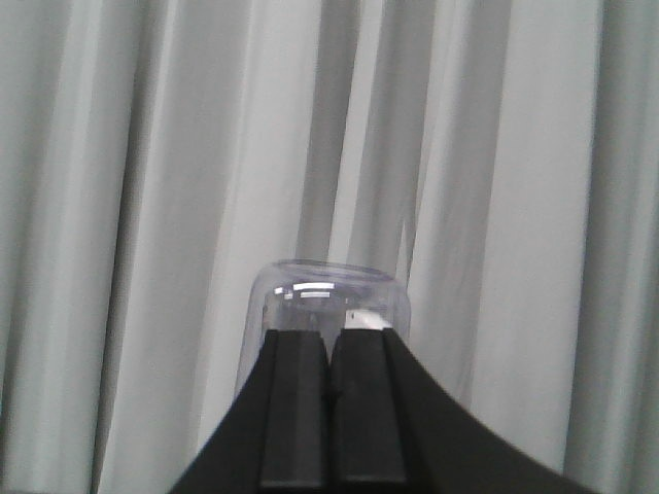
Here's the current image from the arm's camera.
The estimated depth of the spot at column 299, row 295 from the camera is 0.575 m.
The direct distance between the spot at column 275, row 211 and the spot at column 639, row 135 works out to 0.502 m.
The distance separating the spot at column 95, row 297 and the spot at column 184, row 243 is roughly 0.140 m.
Looking through the camera, the spot at column 275, row 211 is about 0.703 m away.
